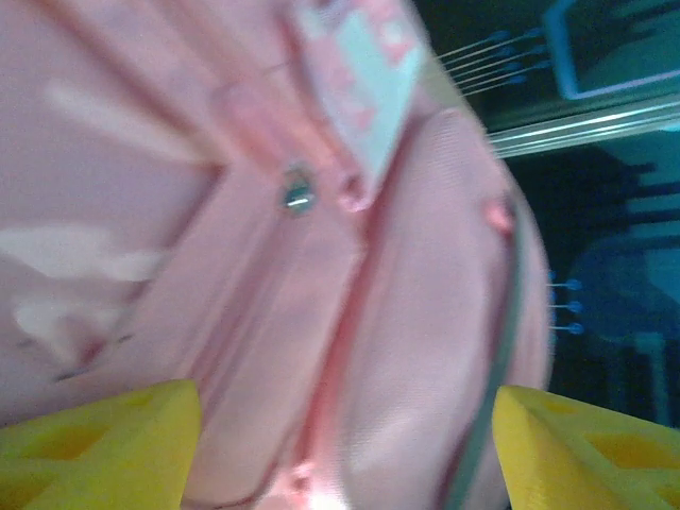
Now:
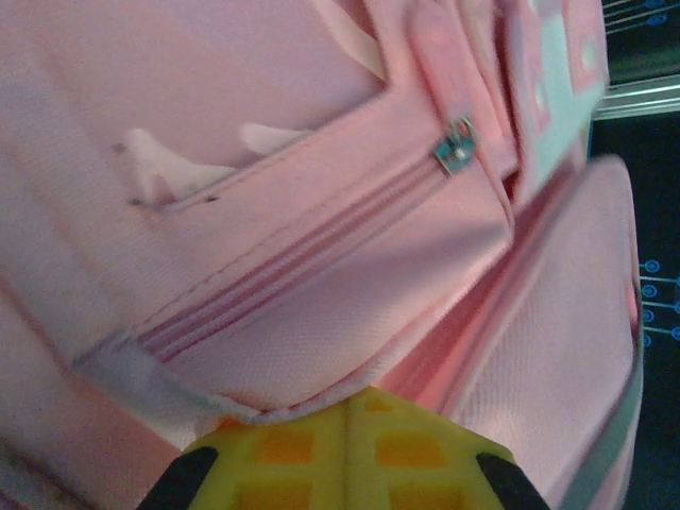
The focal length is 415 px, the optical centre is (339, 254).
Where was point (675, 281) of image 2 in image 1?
[566, 284]
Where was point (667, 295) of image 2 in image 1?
[562, 297]
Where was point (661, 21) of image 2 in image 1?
[520, 81]
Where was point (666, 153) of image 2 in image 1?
[545, 183]
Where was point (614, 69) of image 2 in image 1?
[496, 118]
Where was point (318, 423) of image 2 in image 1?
on the gripper
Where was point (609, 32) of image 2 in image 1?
[486, 88]
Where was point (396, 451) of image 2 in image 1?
on the gripper
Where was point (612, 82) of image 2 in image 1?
[497, 129]
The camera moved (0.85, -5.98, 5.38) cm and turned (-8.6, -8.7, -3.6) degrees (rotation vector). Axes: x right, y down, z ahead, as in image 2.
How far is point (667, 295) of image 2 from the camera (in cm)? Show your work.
Match in image 1: (562, 297)
Lens distortion: small
With the camera's turn undone = (562, 297) rotated by (8.6, 8.7, 3.6) degrees = (648, 253)
Shift in y = 253 - 295 = -42 px
Pixels from centre = 253 - 254 = -1 px
Depth = (focal length · move down - pixels from centre · move ahead) / shift = (415 · (-5.98) - (-1) · 5.38) / (-42) = (-2481.7 - (-5.38)) / (-42) = -2476.32 / (-42) = 59.0 cm
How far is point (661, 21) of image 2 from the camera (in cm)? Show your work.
Match in image 1: (520, 81)
Lens distortion: small
With the camera's turn undone = (520, 81) rotated by (8.6, 8.7, 3.6) degrees = (635, -2)
Shift in x = 635 - 661 = -26 px
Pixels from centre = 635 - 339 = 296 px
Depth = (focal length · move right - pixels from centre · move ahead) / shift = (415 · 0.85 - 296 · 5.38) / (-26) = (352.75 - 1592.48) / (-26) = -1239.73 / (-26) = 47.7 cm
